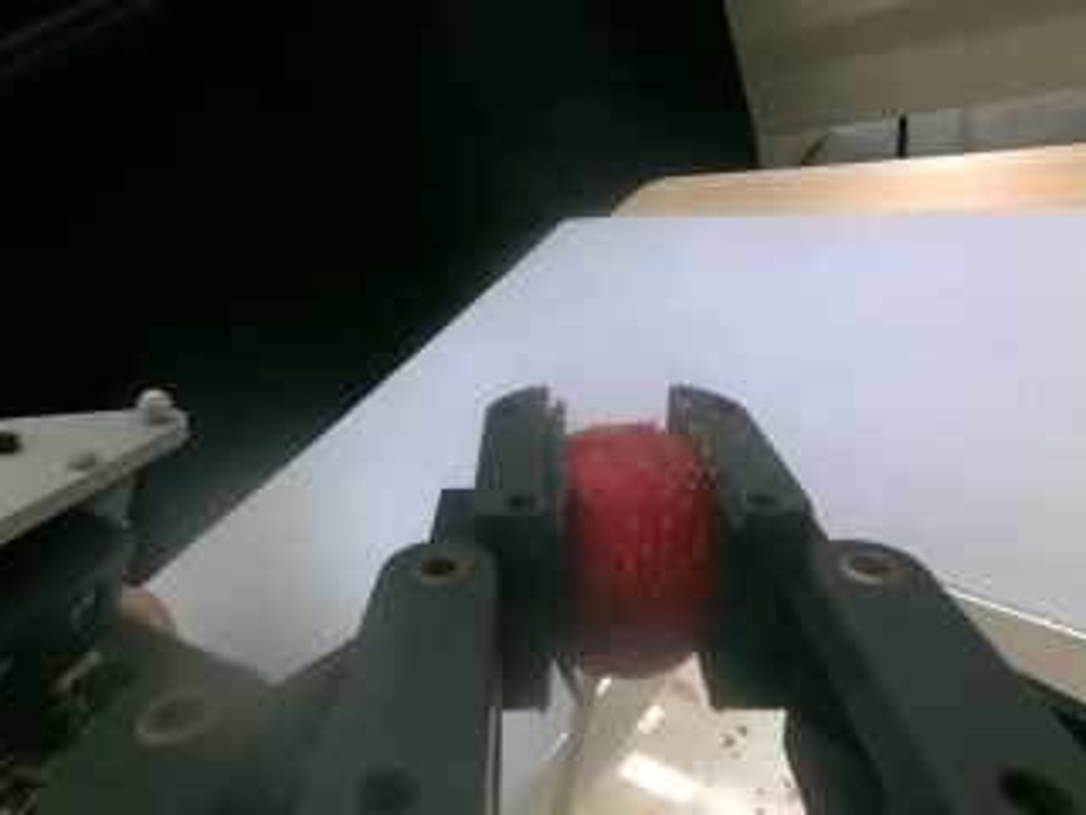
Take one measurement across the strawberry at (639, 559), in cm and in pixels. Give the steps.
Real span ~ 3.0 cm
Edges: (639, 426), (639, 677)
Span in pixels = 677 - 426 = 251 px
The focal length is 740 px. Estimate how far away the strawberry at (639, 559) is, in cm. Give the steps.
Distance from the camera = focal length * real span / span in pixels = 740 * 3.0 / 251 = 8.8 cm
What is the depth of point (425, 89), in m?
1.039
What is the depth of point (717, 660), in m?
0.081
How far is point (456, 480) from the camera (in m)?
0.389
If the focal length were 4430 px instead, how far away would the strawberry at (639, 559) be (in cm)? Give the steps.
Distance from the camera = focal length * real span / span in pixels = 4430 * 3.0 / 251 = 52.9 cm
